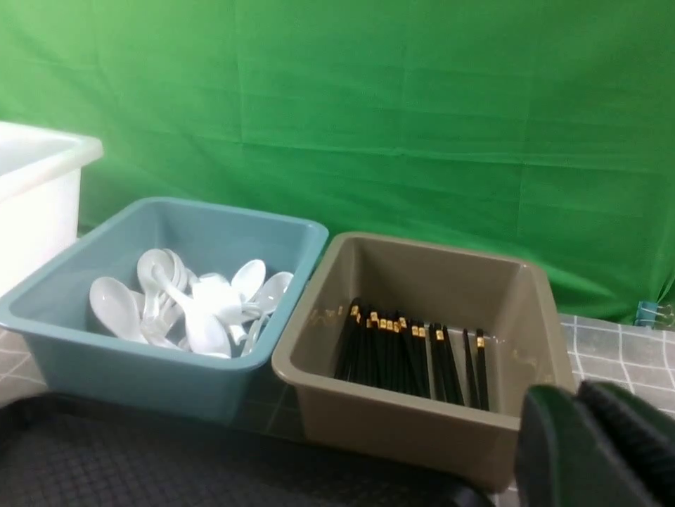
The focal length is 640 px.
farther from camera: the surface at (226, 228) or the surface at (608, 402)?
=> Given the surface at (226, 228) and the surface at (608, 402), the farther one from the lens is the surface at (226, 228).
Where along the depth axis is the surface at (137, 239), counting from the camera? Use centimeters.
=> The surface at (137, 239) is at a depth of 69.0 cm.
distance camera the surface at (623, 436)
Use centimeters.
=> The distance from the camera to the surface at (623, 436) is 9.1 cm.
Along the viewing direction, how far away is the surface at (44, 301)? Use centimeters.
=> From the viewpoint of this photo, the surface at (44, 301) is 55.6 cm away.
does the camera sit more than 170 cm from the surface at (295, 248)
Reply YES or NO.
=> NO
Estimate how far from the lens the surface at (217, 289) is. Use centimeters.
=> Looking through the camera, the surface at (217, 289) is about 67.4 cm away.
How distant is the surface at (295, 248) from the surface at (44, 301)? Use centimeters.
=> The distance separating the surface at (44, 301) and the surface at (295, 248) is roughly 26.8 cm.
